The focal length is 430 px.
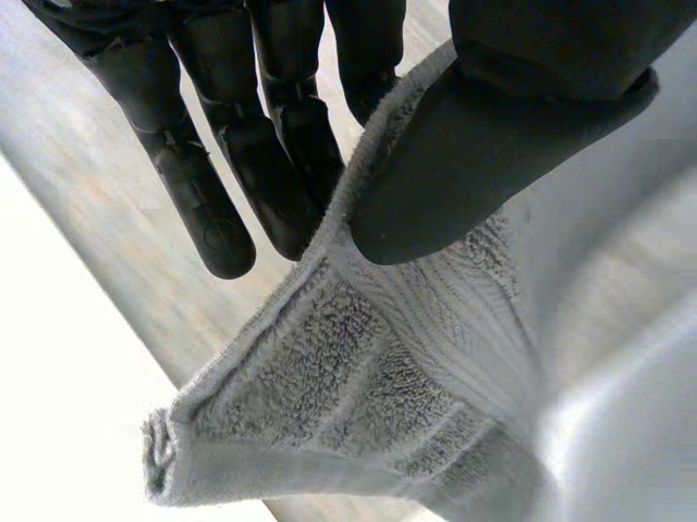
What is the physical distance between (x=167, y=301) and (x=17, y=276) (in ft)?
0.668

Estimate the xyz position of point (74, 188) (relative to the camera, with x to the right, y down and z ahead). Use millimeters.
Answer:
(-398, -110, 613)

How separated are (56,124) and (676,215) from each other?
2.909 feet

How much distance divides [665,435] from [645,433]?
2.0 centimetres

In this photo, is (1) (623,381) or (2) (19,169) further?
(2) (19,169)

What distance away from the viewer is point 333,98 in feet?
2.009

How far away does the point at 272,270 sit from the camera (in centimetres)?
59.2

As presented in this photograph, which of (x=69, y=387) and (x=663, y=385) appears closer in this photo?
(x=663, y=385)

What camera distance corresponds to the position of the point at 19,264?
0.589 meters

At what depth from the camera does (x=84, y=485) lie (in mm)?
500

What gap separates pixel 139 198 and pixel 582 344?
64.8 cm

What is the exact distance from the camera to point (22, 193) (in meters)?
0.628

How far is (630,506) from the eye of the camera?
0.374 meters

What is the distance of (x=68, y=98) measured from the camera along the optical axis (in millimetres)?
618

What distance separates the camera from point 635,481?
1.280 feet

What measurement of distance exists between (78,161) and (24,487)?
16.72 inches

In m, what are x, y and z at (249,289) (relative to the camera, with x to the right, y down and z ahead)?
(-0.138, 0.035, 0.593)

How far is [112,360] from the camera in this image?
0.576m

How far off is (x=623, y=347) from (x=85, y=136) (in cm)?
81.1

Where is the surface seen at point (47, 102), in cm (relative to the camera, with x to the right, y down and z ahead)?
(-44.2, -23.7, 62.0)

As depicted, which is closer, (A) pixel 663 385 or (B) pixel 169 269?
(A) pixel 663 385
